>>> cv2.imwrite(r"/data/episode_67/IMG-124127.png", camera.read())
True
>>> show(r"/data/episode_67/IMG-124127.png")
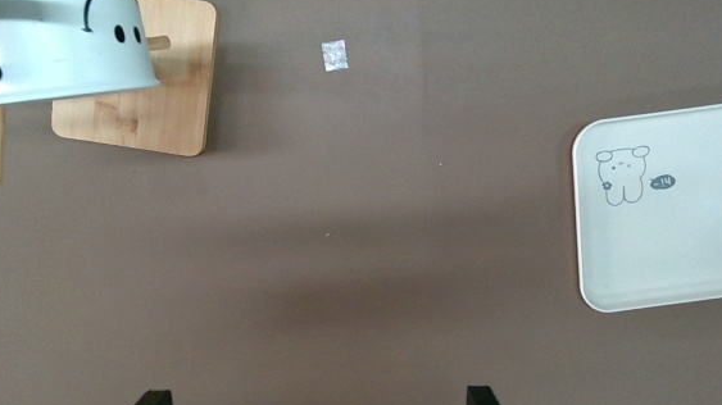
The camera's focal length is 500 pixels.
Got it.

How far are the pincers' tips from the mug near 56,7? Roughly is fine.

0.23 meters

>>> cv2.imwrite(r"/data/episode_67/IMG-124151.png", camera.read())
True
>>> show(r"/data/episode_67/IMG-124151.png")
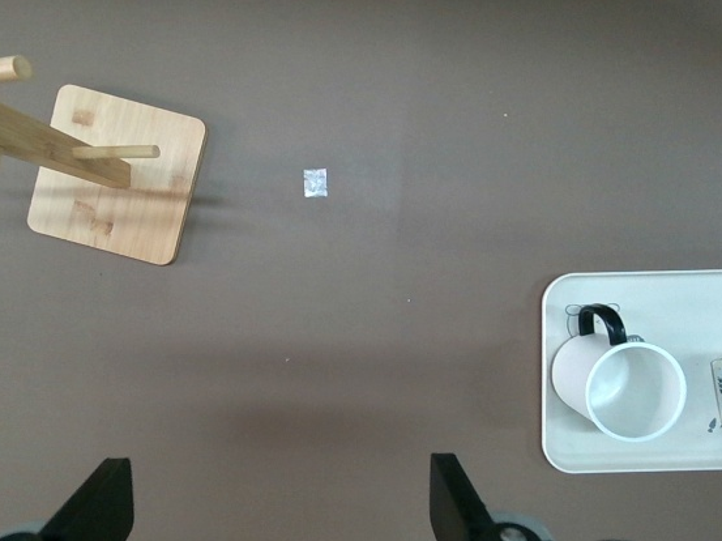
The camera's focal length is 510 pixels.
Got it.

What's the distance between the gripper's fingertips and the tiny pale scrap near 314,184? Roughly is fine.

0.41 meters

